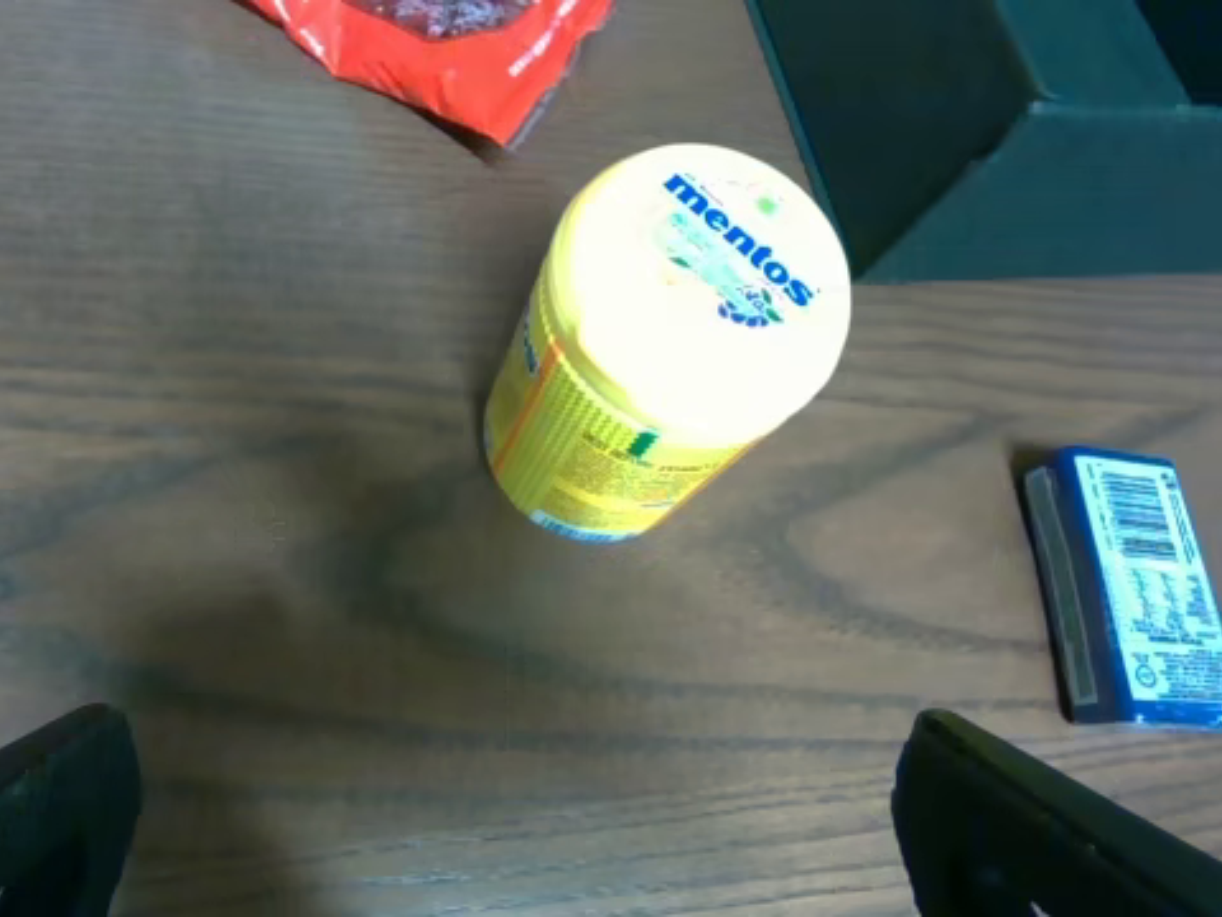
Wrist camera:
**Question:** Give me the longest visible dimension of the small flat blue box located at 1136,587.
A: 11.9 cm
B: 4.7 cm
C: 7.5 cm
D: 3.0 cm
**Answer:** C: 7.5 cm

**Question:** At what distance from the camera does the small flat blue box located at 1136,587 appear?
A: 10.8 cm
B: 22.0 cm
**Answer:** B: 22.0 cm

